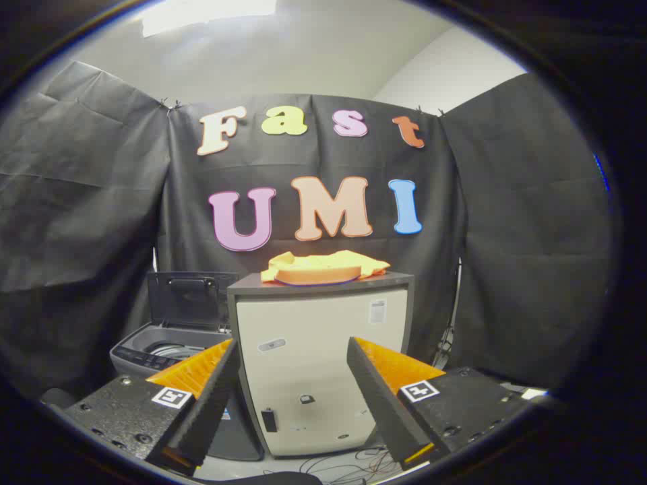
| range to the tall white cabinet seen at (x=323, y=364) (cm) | 39 |
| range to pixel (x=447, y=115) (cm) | 102 |
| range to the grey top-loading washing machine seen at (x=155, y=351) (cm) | 46 |
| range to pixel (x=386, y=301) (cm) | 42 |
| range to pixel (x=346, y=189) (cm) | 92 |
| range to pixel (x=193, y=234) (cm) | 84 |
